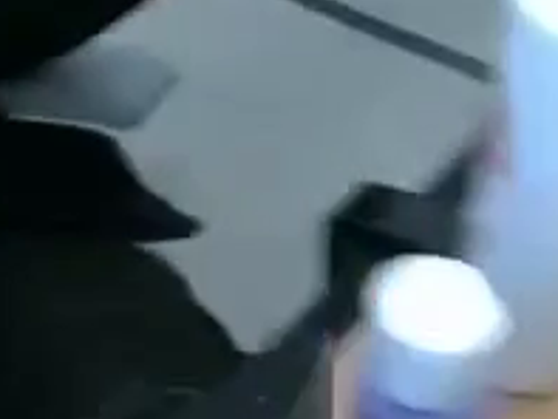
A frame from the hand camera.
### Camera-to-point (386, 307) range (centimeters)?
19.3 cm

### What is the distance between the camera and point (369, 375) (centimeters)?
20.2 cm

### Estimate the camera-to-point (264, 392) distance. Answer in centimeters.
8.7 cm

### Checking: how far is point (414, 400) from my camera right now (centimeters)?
19.5 cm

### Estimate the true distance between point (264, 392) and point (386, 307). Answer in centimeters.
10.8 cm

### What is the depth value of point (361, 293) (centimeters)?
33.0 cm

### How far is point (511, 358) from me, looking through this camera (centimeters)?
28.1 cm

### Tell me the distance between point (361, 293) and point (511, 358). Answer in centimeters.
6.7 cm

